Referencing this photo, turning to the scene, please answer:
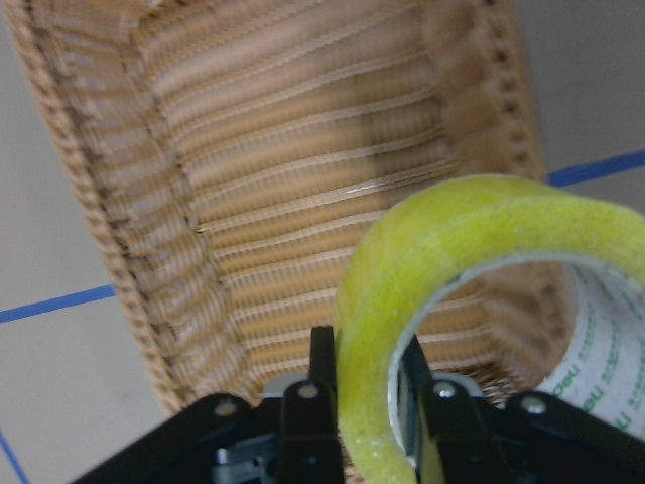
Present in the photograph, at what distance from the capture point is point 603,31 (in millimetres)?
251

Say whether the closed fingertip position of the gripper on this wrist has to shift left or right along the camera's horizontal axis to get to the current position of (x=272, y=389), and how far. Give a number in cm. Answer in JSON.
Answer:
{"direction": "left", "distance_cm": 2.5}

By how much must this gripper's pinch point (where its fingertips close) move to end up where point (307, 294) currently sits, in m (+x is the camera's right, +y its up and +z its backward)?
(-0.027, 0.002, -0.157)

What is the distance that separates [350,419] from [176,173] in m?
0.228

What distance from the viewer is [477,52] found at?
0.220 meters

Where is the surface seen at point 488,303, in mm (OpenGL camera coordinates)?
(95, -38, -285)

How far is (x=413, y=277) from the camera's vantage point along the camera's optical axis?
0.120 meters

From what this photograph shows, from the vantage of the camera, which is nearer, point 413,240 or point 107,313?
point 413,240

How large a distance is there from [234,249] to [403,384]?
0.206 m

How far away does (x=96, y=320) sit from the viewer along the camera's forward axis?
1.187 feet

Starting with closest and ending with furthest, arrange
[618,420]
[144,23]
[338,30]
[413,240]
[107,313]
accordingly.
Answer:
[413,240]
[618,420]
[338,30]
[144,23]
[107,313]

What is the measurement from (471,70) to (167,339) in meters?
0.233

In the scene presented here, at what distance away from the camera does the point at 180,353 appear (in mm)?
300

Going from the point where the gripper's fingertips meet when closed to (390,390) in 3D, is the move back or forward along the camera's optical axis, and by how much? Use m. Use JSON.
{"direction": "back", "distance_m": 0.030}

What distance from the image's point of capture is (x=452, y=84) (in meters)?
0.250

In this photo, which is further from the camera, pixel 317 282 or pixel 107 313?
pixel 107 313

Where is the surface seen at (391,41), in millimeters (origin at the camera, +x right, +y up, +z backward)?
(34, 111, -262)

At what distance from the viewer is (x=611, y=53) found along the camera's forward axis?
25.3 cm

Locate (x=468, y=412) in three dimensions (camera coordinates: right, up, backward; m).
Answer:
(0.030, -0.038, -0.102)

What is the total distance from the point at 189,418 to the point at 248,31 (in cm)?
24.1

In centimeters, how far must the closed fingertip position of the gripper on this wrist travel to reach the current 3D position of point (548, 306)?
12.5

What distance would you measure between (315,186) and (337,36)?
0.087 m

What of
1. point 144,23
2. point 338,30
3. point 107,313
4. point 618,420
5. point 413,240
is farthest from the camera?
point 107,313

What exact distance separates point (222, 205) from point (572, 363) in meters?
0.222

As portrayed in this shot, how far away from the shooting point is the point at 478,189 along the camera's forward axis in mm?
133

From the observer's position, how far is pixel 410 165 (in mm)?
277

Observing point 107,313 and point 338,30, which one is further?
point 107,313
